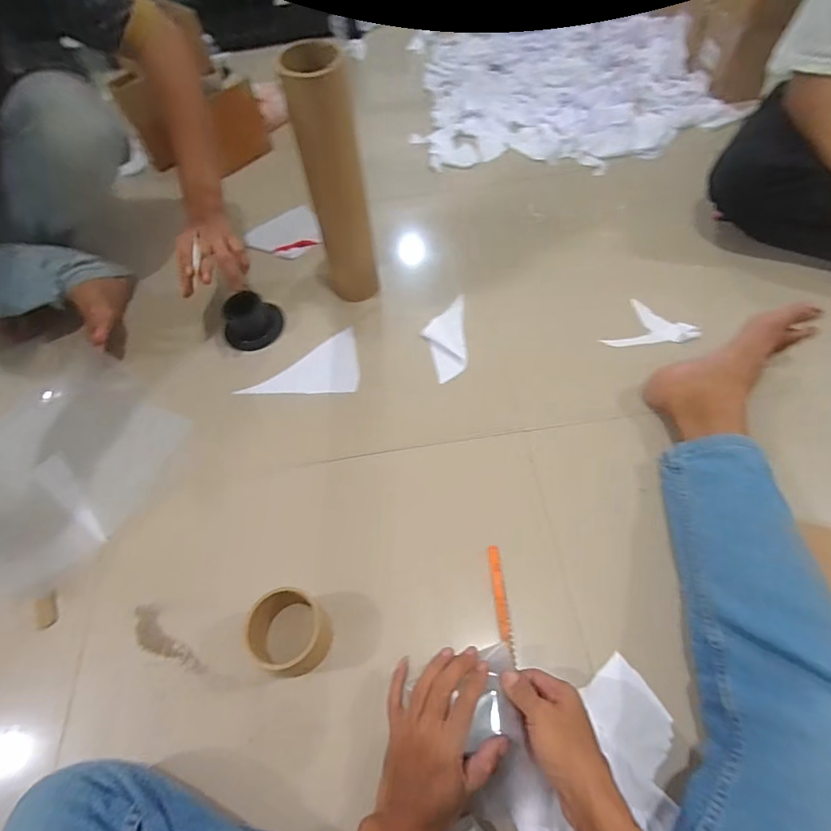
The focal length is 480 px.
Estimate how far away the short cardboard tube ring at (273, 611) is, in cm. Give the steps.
Endpoints: (289, 587), (289, 677)
True span ≈ 10.2 cm
Span in pixels = 677 − 587 = 90 px
Distance = focal length × true span / span in pixels = 480 × 10.2 / 90 = 54.4 cm
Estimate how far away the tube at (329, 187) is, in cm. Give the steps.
Endpoints: (307, 40), (350, 302)
True span ≈ 38.4 cm
Span in pixels = √((350 − 307)² + (302 − 40)²) = 266 px
Distance = focal length × true span / span in pixels = 480 × 38.4 / 266 = 69.3 cm
